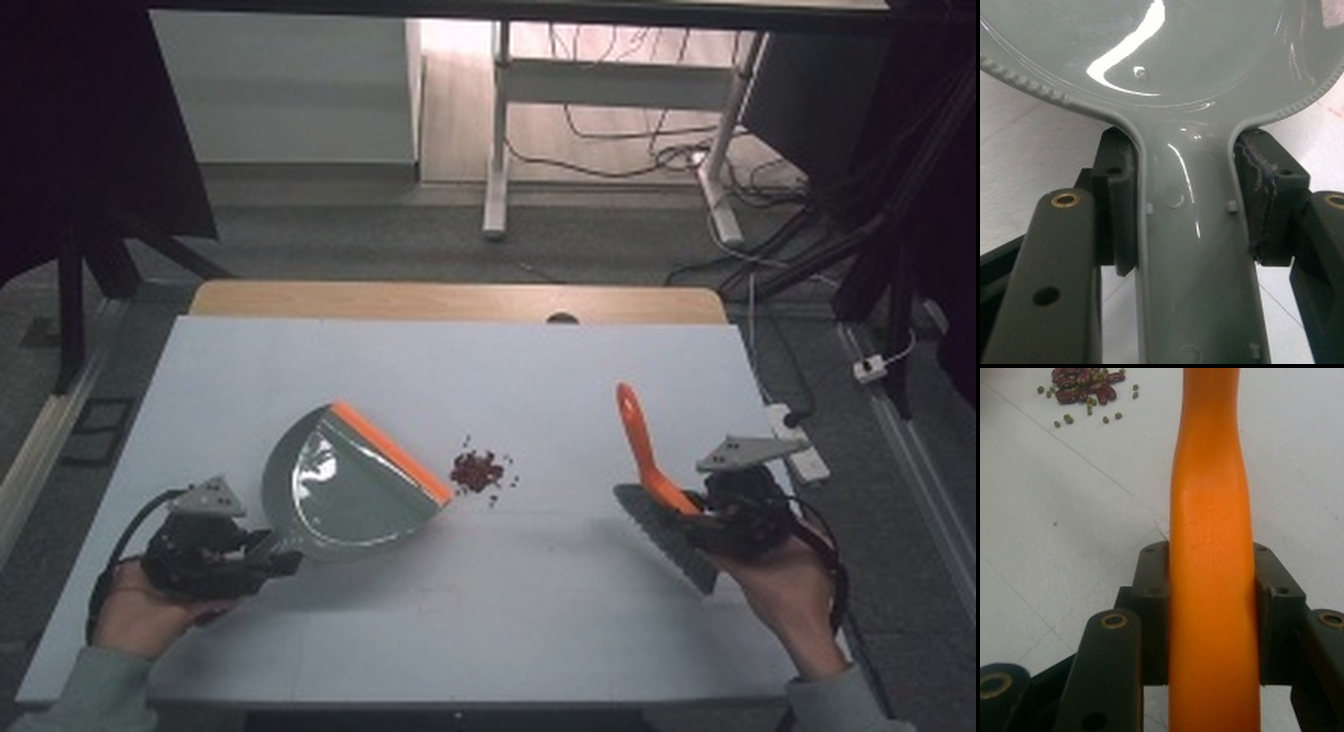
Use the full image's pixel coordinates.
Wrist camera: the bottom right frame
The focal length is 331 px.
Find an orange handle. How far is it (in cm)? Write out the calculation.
Pixel: (1211, 556)
Edge pixels: (1170, 550), (1252, 550)
Span in the image = 1252 - 1170 = 82 px
Physical span ≈ 2.2 cm
Depth = focal length × physical span / span in the image = 331 × 2.2 / 82 = 8.9 cm
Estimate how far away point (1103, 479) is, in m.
0.223
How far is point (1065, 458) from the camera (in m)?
0.232
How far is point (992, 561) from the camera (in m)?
0.201
